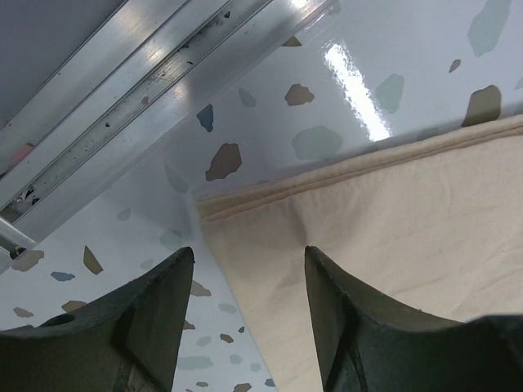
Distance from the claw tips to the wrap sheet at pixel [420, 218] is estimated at 3.3 inches.
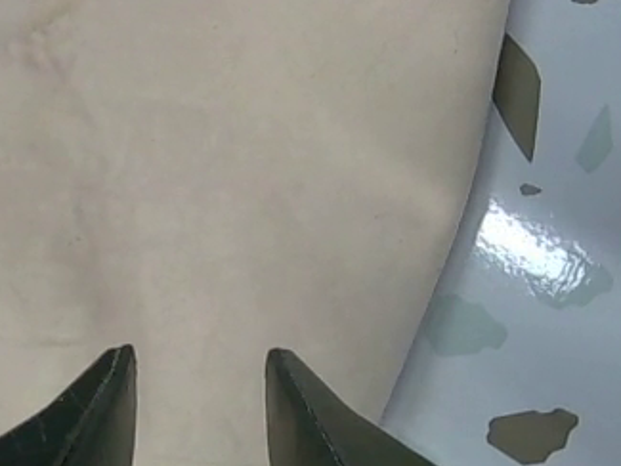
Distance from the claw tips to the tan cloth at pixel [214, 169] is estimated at 4.4 inches.
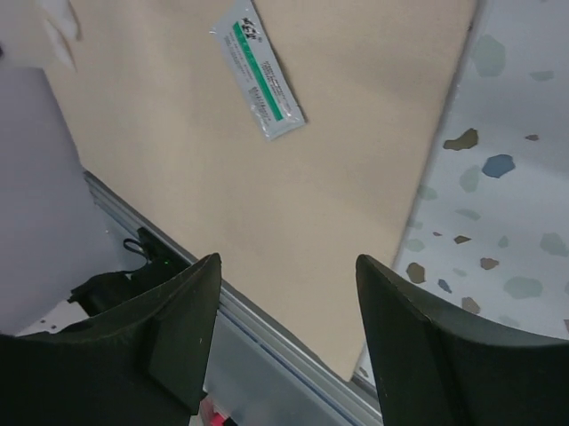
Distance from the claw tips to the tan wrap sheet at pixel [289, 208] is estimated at 6.2 inches.
